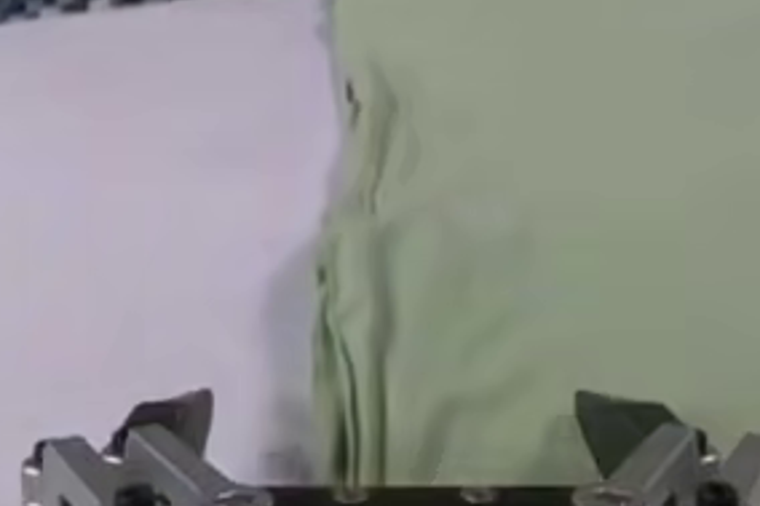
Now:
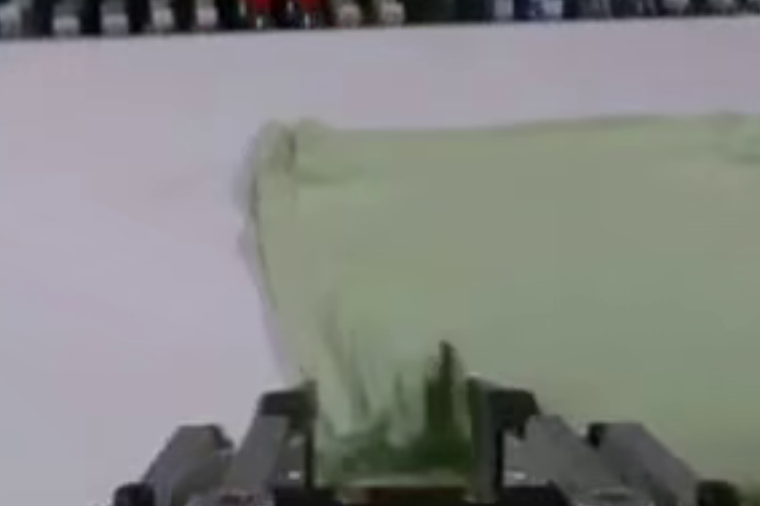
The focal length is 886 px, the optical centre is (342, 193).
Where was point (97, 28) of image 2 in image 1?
hidden
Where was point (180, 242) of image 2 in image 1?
[249, 206]
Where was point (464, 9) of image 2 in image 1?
out of view
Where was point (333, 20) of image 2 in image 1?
out of view
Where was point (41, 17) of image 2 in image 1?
hidden
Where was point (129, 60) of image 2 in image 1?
[199, 21]
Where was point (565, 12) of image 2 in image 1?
out of view
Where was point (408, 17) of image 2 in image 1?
out of view
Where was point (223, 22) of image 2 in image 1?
out of view
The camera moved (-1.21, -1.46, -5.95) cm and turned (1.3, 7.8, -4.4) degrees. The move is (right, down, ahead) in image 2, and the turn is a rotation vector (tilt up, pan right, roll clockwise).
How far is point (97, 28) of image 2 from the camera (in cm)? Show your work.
Same point in image 1: hidden, so can't triangulate
Depth ~ 137.8 cm
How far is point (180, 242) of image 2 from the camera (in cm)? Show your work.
Same point in image 1: (249, 206)
Lens distortion: small
Without the rotation = (249, 206) rotated by (-1.3, -7.8, 4.4) degrees = (123, 215)
Parallax in x = 123 - 180 = -57 px
Pixels from centre = 123 - 342 = -219 px
Depth = (focal length * move right - pixels from centre * move ahead) / parallax = (886 * (-1.21) - (-219) * (-5.95)) / (-57) = (-1072.06 - 1303.05) / (-57) = -2375.11 / (-57) = 41.7 cm
